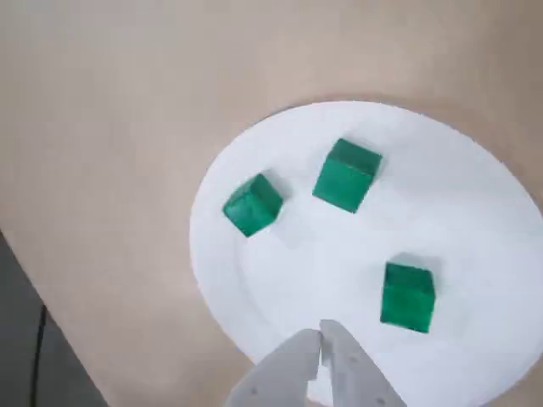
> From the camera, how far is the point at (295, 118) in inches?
6.8 inches
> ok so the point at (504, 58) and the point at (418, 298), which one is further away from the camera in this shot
The point at (418, 298)
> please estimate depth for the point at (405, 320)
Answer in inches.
6.8 inches
